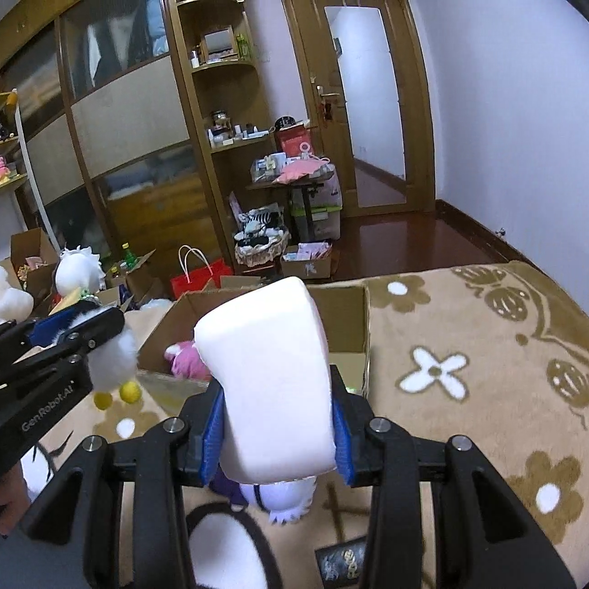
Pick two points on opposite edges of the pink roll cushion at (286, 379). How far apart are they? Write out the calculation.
Actual span ≈ 3.7 cm
Opposite edges: (224, 393), (329, 371)
Span in the image = √((329 - 224)² + (393 - 371)²) = 107 px
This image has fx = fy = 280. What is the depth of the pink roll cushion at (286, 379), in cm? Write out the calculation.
Depth = focal length × actual span / span in the image = 280 × 3.7 / 107 = 9.7 cm
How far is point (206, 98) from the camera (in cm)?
114.9
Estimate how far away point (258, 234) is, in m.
1.344
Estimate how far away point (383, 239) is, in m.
1.643
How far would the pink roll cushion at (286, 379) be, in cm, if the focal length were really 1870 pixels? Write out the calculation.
Depth = focal length × actual span / span in the image = 1870 × 3.7 / 107 = 64.7 cm
